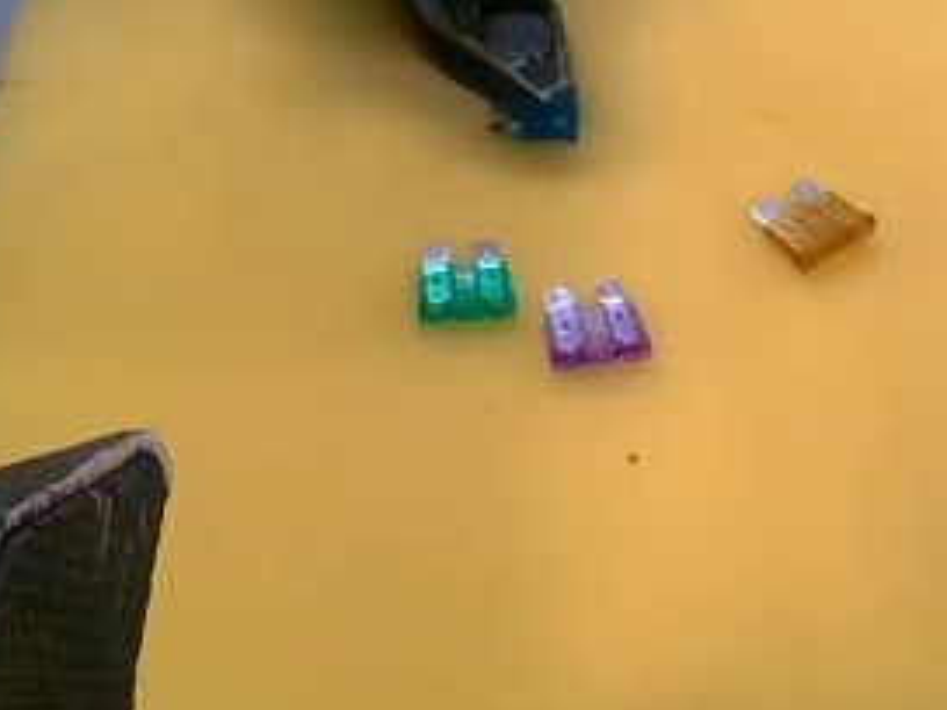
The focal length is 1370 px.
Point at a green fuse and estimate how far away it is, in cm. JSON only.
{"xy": [478, 290], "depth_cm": 27.7}
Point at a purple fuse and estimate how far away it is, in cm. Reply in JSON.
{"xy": [586, 339], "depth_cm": 27.1}
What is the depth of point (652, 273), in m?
0.284
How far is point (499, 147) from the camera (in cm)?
30.7
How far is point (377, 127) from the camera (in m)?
0.313
